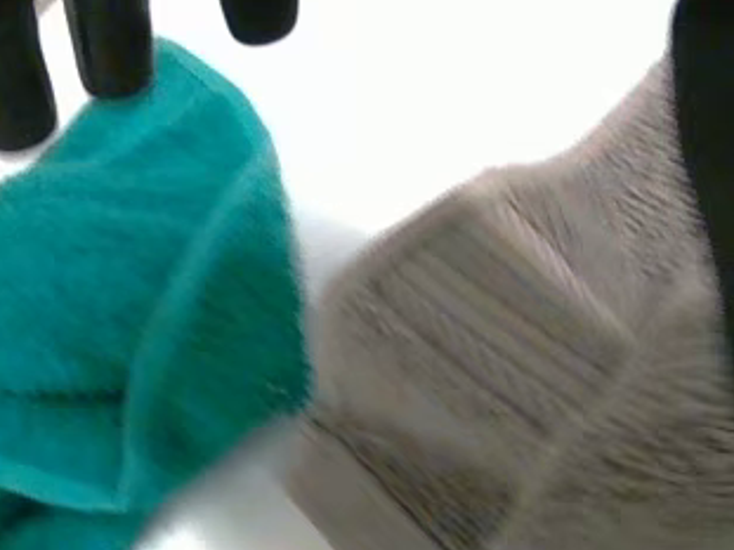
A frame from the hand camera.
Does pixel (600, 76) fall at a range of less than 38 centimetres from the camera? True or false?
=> True
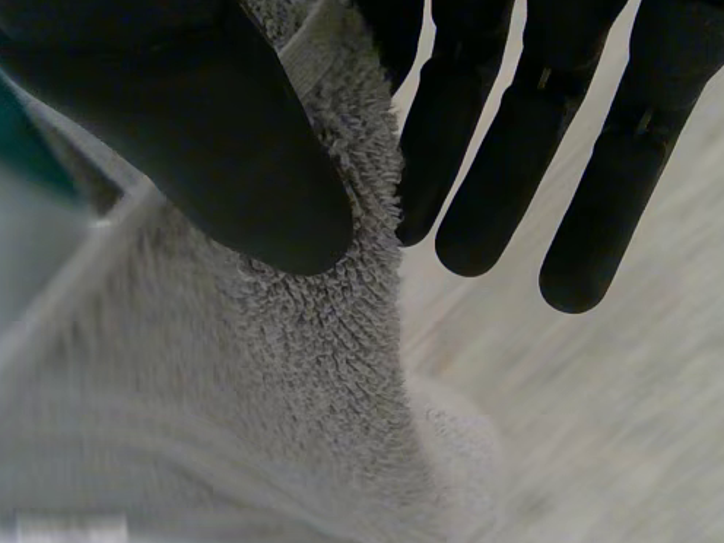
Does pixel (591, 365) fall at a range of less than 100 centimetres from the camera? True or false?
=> True
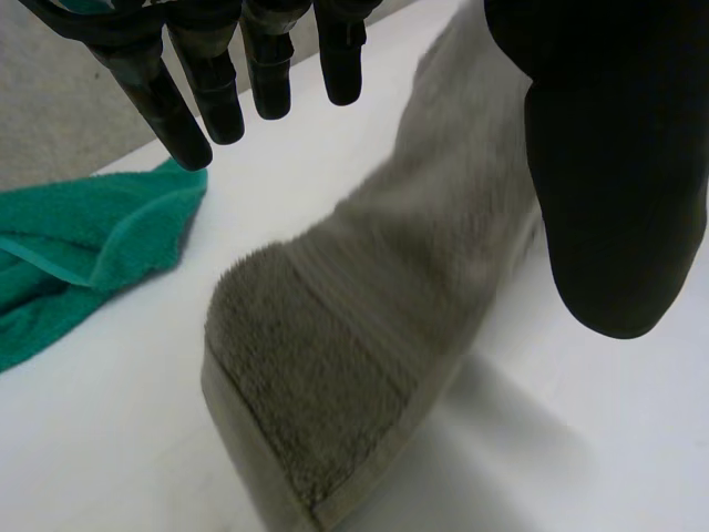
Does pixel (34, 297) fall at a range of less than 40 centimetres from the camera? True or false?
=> True
